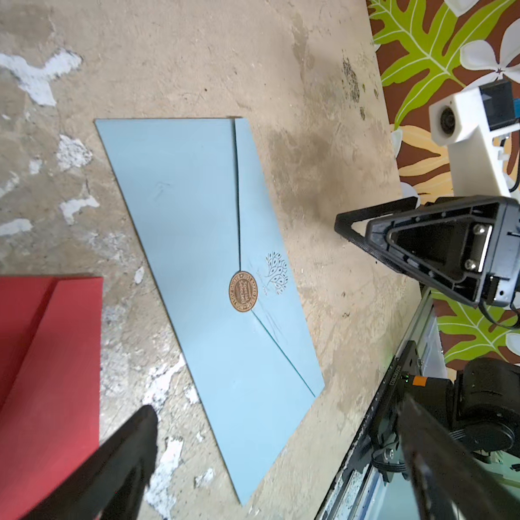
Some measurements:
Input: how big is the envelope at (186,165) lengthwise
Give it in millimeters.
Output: 222 millimetres or so.
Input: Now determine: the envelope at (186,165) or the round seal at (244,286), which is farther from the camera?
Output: It would be the round seal.
